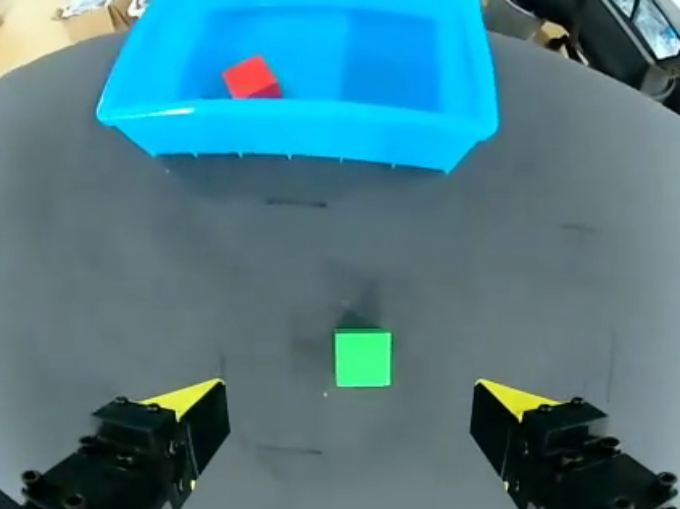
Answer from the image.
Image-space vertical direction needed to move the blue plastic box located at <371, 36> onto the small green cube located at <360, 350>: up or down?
down

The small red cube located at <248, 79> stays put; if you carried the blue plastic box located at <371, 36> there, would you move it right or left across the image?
left

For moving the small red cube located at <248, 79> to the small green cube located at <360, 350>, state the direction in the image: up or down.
down

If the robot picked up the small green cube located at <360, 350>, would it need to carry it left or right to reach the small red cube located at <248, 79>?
left

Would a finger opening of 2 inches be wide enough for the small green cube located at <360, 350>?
Yes.

